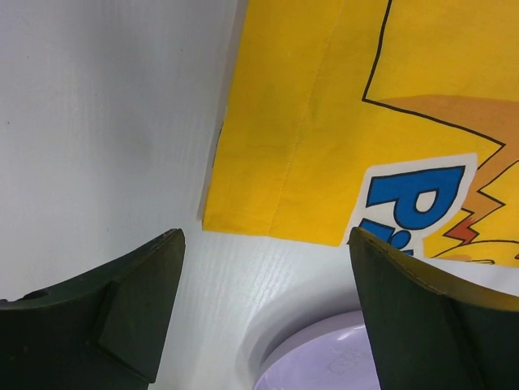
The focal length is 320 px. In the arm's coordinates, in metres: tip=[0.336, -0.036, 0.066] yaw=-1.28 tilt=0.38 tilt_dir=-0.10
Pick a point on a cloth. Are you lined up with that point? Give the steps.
Cloth: pixel (371, 118)
Where the gripper would land: (254, 187)
Error right in the image ≈ 0.066 m
Error up in the image ≈ 0.040 m
Image right, in the arm's axes = (cos(yaw), sin(yaw)) = (cos(-1.28), sin(-1.28)) = (0.287, -0.958)
Image up, in the arm's axes = (-sin(yaw), cos(yaw)) = (0.958, 0.287)
Move = error right * image right + error up * image up = 0.066 * (0.287, -0.958) + 0.040 * (0.958, 0.287) = (0.057, -0.052) m
Goal = tip + move = (0.336, -0.036) + (0.057, -0.052) = (0.393, -0.088) m
Distance to move = sqrt(0.057^2 + (-0.052)^2) = 0.077 m
Lined up (within 0.02 m)? 0.077 >= 0.02, so no
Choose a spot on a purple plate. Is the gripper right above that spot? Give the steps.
Purple plate: pixel (327, 357)
Where the gripper would land: (254, 187)
Error right in the image ≈ 0.067 m
Error up in the image ≈ -0.198 m
Image right, in the arm's axes = (cos(yaw), sin(yaw)) = (cos(-1.28), sin(-1.28)) = (0.287, -0.958)
Image up, in the arm's axes = (-sin(yaw), cos(yaw)) = (0.958, 0.287)
Move = error right * image right + error up * image up = 0.067 * (0.287, -0.958) + (-0.198) * (0.958, 0.287) = (-0.170, -0.121) m
Goal = tip + move = (0.336, -0.036) + (-0.170, -0.121) = (0.166, -0.157) m
Distance to move = sqrt((-0.170)^2 + (-0.121)^2) = 0.209 m
Lined up (within 0.02 m)? 0.209 >= 0.02, so no
